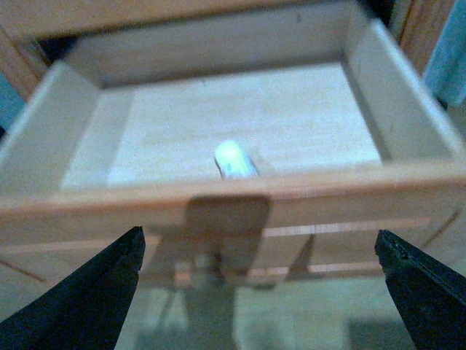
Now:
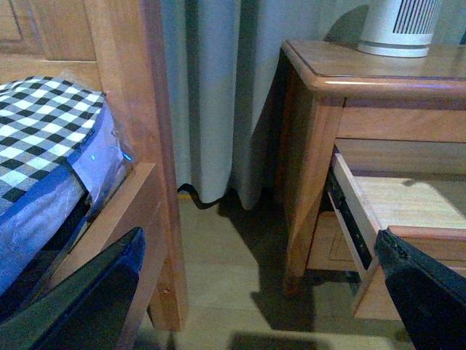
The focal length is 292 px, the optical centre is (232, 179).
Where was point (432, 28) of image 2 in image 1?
out of view
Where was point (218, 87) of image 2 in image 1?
out of view
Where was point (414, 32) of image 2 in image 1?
out of view
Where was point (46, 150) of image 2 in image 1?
out of view
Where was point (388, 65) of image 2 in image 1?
out of view
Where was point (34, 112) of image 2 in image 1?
out of view
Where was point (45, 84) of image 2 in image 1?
out of view
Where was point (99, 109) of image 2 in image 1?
out of view
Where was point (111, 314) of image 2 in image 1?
on the gripper
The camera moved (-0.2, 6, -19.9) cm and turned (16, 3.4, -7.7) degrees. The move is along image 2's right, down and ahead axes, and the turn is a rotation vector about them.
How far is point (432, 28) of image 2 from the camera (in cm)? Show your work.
Same point in image 1: out of view, so can't triangulate
Estimated depth ≈ 51.0 cm
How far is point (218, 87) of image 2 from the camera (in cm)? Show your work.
Same point in image 1: out of view, so can't triangulate
Estimated depth ≈ 71.5 cm
